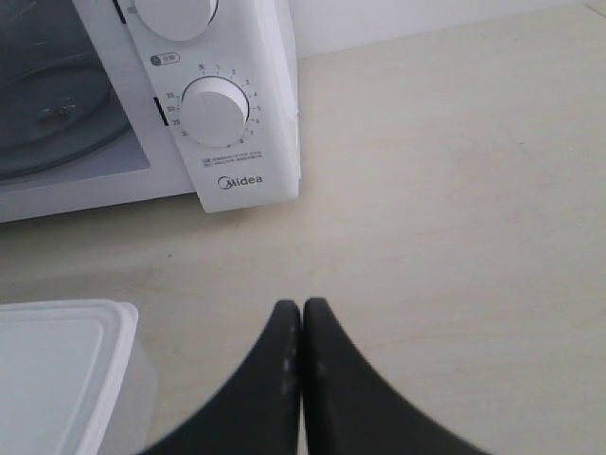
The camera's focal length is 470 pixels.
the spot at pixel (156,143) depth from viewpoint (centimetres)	38
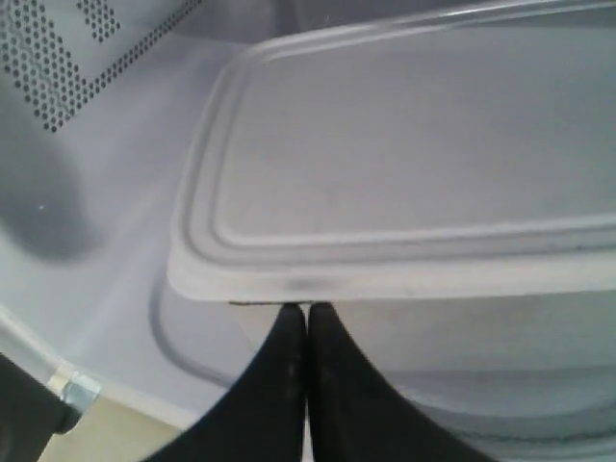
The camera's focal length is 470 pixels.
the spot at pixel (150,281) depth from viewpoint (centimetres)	22
